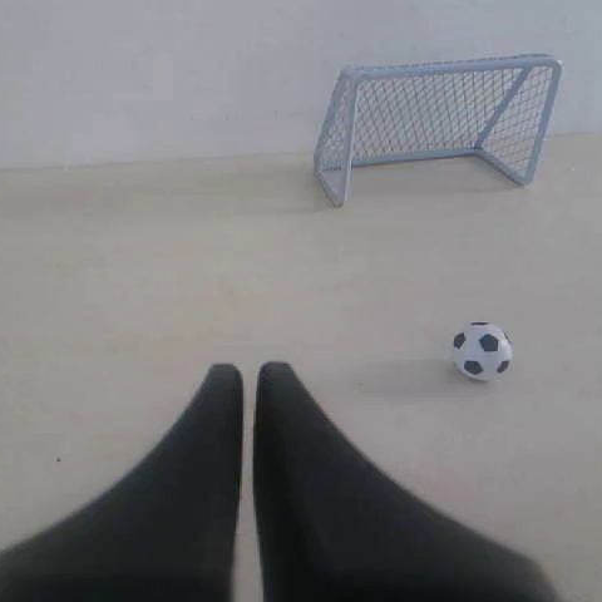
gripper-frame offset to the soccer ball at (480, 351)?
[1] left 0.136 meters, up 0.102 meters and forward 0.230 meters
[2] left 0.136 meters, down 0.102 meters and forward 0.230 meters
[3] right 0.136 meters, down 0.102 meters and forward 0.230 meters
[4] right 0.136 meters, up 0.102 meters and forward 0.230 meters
[3]
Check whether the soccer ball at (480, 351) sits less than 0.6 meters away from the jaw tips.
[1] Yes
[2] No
[1]
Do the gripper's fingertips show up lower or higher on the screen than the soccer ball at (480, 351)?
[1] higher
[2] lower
[2]
